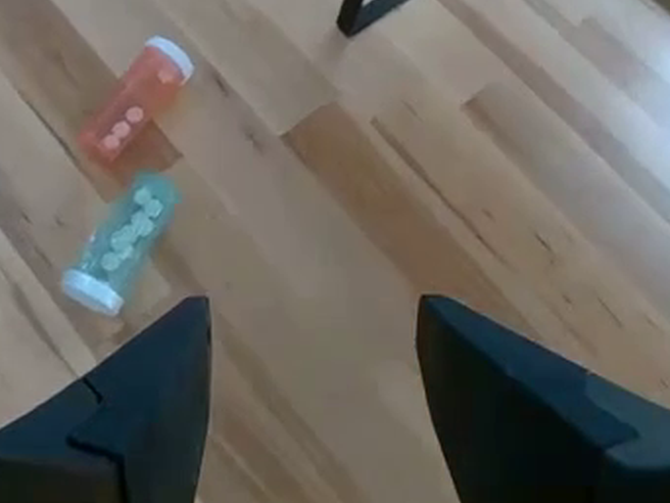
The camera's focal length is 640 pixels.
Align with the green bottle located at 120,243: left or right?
left
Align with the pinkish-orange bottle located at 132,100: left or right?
left
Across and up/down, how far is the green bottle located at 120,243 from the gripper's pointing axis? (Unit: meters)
0.074 left, then 0.053 down
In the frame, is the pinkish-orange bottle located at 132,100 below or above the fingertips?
above
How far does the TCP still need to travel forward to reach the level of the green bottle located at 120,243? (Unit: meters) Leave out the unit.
0.157
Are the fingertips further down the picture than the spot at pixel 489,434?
no
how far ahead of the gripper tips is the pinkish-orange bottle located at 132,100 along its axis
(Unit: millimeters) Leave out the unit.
213
